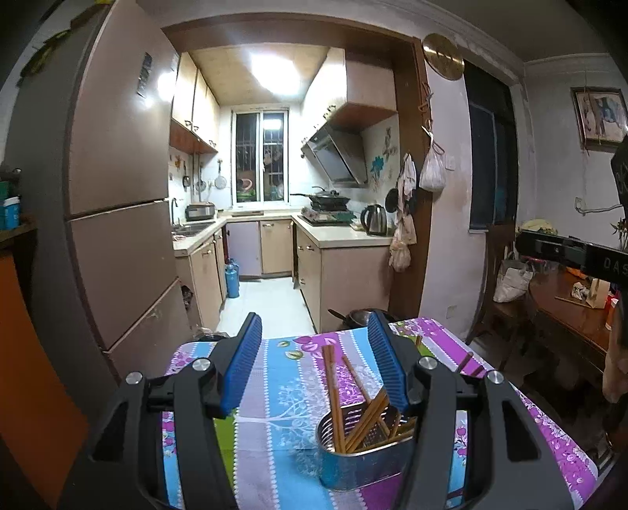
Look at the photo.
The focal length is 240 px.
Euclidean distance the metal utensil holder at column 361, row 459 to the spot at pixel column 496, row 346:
179 centimetres
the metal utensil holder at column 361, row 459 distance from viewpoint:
18 centimetres
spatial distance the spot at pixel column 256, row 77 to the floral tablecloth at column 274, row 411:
255 centimetres
